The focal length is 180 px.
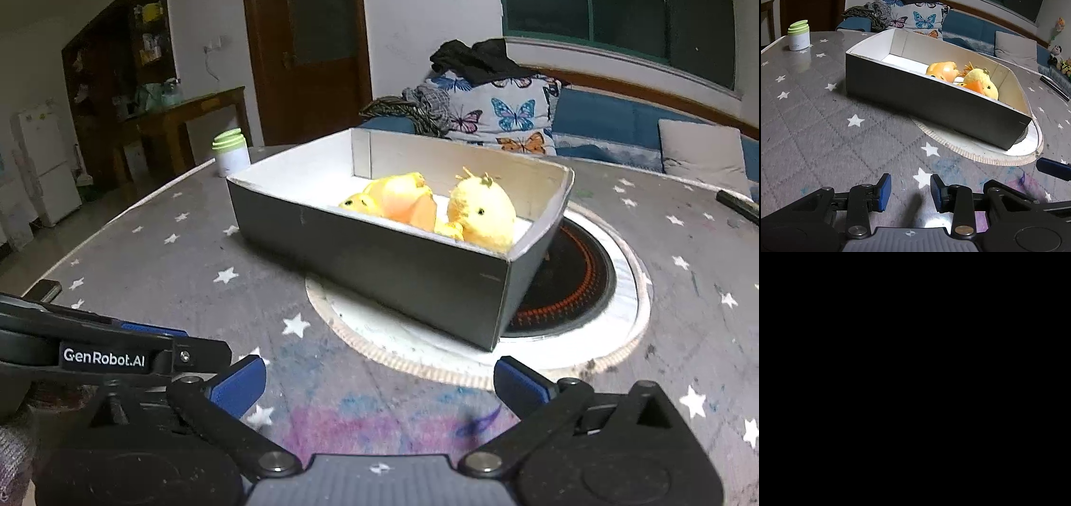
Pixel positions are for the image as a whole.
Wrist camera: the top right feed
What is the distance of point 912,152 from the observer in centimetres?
21.9

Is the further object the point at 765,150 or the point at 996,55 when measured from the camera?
the point at 996,55

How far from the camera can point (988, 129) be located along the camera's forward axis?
0.247 meters

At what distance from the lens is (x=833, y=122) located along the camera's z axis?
0.744ft

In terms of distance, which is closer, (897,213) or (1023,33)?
(897,213)

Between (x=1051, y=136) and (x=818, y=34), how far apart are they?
72.7 centimetres

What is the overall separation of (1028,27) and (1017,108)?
2952 mm

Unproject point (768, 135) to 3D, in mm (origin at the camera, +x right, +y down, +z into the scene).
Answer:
(-197, 10, 186)

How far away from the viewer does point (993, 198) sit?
0.084 m

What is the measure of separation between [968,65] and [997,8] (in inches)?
99.80

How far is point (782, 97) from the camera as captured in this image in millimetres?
243

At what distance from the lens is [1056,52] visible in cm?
183.2

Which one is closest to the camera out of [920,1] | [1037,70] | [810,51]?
[810,51]

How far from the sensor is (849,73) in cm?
24.8

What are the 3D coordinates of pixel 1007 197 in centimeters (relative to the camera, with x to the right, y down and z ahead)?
(4.9, 3.8, 8.4)

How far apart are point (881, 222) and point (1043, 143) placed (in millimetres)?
324

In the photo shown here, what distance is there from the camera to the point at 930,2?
1.391 m

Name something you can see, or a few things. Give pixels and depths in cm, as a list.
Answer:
- orange plush toy (942,71): 29.1 cm
- yellow plush chick (986,84): 30.3 cm
- green lid (798,27): 34.7 cm
